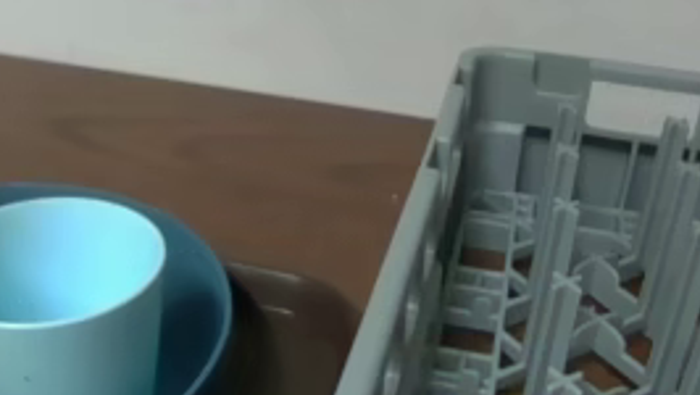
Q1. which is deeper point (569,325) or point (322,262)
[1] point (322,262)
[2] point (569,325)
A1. [1] point (322,262)

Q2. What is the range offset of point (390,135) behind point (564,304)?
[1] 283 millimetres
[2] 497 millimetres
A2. [1] 283 millimetres

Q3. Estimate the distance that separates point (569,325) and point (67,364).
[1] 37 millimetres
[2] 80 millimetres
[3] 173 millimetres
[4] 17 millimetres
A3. [3] 173 millimetres

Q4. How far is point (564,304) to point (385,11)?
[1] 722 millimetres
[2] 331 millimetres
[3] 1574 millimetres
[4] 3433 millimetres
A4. [2] 331 millimetres

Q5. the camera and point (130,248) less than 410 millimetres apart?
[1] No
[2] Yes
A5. [2] Yes

